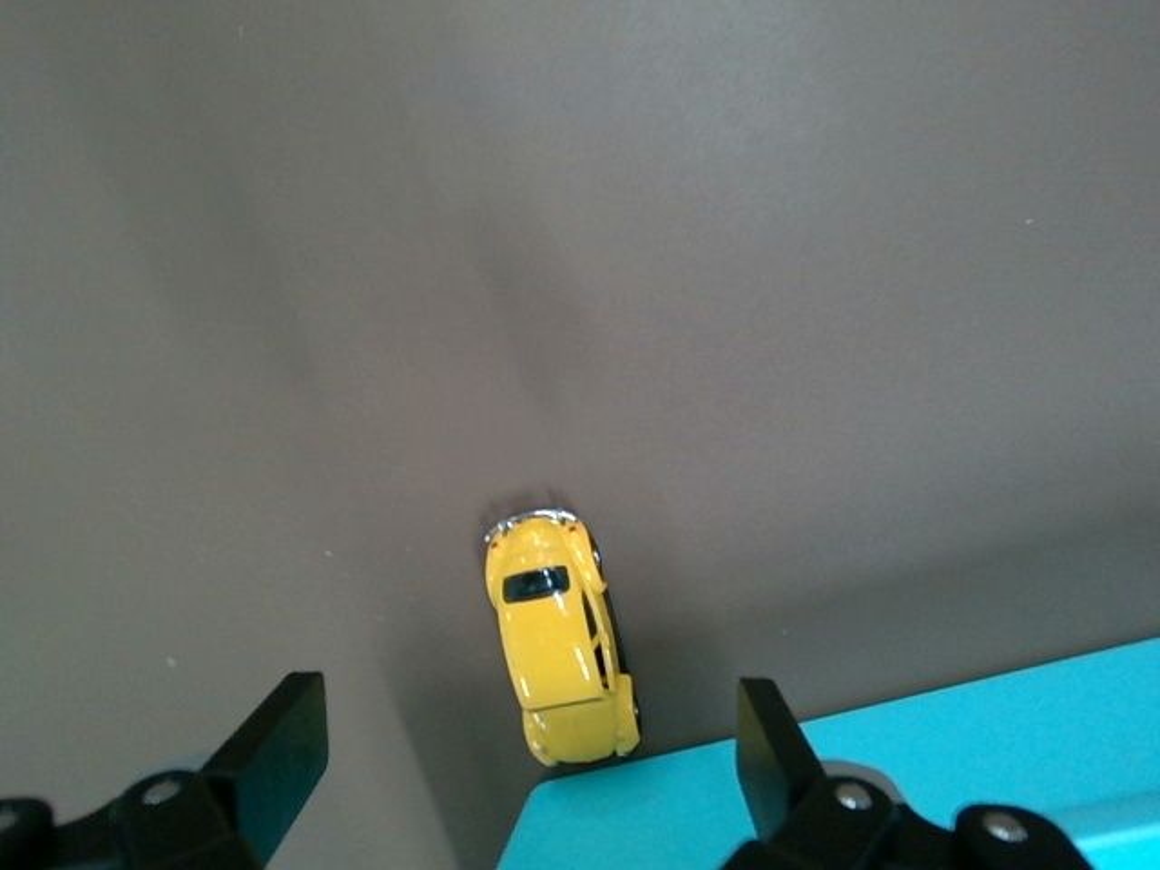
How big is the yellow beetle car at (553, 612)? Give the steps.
Real span ≈ 10.2 cm
Opposite edges: (528, 514), (591, 759)
Span in the image = √((591 − 528)² + (759 − 514)²) = 253 px
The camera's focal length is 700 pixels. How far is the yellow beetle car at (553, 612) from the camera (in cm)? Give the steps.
Distance from the camera = focal length × real span ÷ span in the image = 700 × 10.2 ÷ 253 = 28.2 cm
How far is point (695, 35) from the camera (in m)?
0.259
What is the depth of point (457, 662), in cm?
30.7
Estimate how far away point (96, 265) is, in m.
0.294
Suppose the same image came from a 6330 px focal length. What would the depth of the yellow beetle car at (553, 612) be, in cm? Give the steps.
Distance from the camera = focal length × real span ÷ span in the image = 6330 × 10.2 ÷ 253 = 255.2 cm
